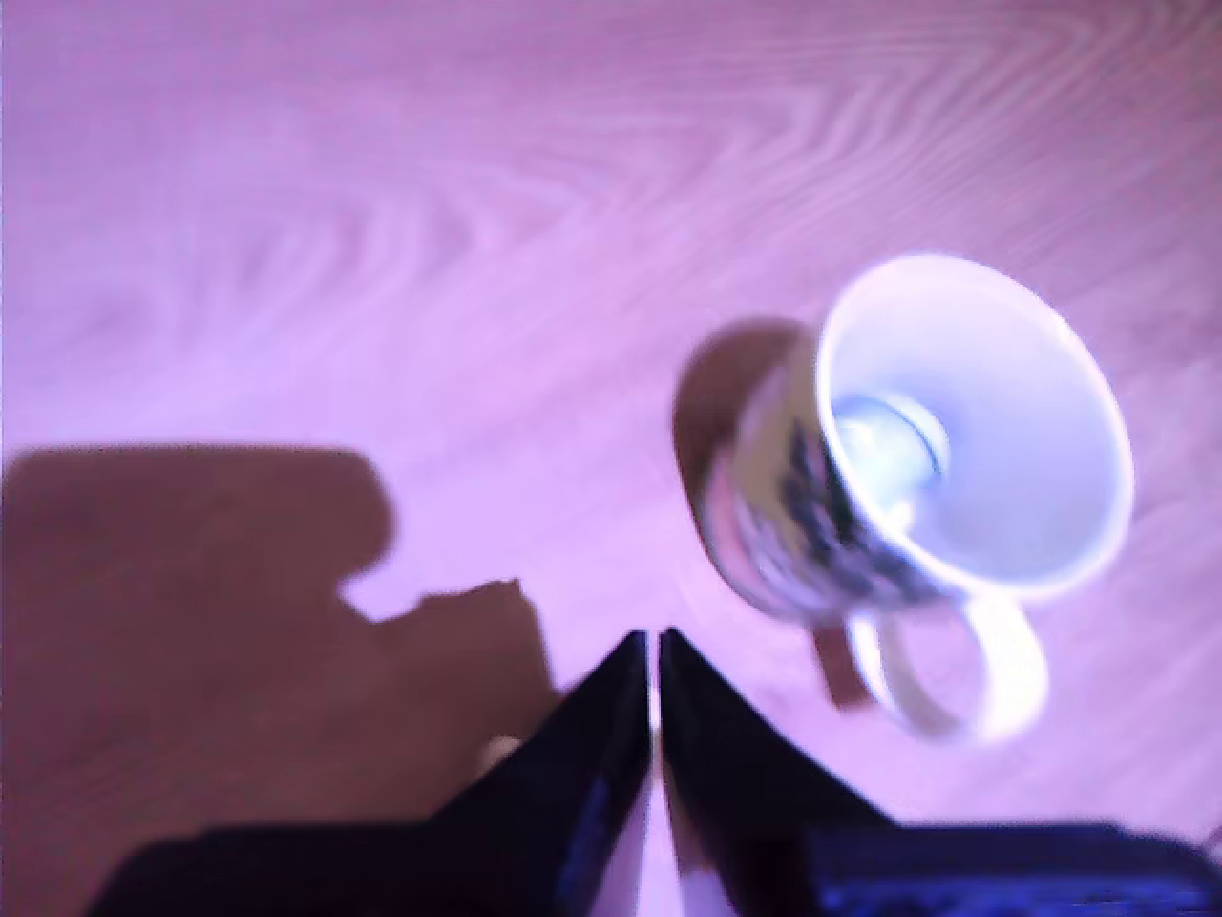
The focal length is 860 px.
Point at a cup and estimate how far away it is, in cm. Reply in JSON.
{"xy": [936, 453], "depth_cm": 25.1}
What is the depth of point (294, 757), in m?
0.20
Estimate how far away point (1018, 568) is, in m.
0.20
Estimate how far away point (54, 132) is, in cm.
22.5
